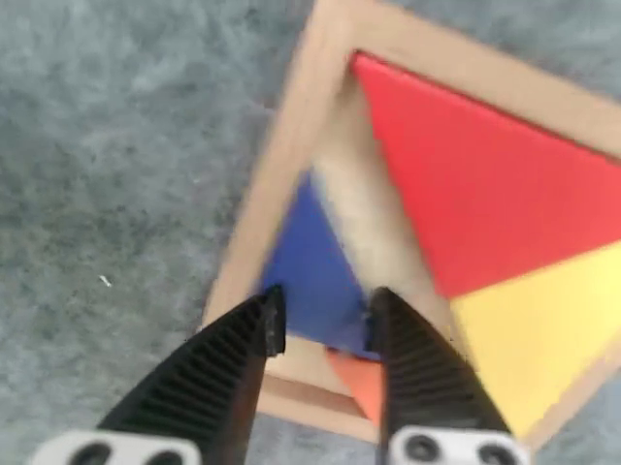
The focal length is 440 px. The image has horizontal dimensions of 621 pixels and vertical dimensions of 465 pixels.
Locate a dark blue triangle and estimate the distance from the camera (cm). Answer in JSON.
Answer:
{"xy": [306, 256], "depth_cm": 12.0}

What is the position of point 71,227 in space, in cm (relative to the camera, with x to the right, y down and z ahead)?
(-6.6, -0.2, 11.7)

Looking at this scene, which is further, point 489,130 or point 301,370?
point 301,370

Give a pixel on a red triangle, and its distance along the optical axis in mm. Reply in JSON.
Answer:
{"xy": [485, 185], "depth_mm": 107}

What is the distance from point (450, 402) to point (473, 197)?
1.96 inches

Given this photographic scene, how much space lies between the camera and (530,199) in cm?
10.9

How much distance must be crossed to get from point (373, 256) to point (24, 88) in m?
0.093

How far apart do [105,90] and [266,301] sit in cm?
6.4

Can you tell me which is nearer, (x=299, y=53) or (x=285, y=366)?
(x=299, y=53)

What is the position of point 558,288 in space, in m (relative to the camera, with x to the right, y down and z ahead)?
(0.065, 0.015, 0.120)

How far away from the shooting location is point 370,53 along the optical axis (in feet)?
0.310

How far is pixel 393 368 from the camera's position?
0.306 feet

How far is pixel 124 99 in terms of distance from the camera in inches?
3.97

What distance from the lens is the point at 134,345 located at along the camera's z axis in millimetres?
135

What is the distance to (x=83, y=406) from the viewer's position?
14.9 cm

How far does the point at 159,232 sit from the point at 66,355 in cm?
5.7

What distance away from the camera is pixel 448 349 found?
9.9 cm

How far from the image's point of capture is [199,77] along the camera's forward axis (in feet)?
0.324
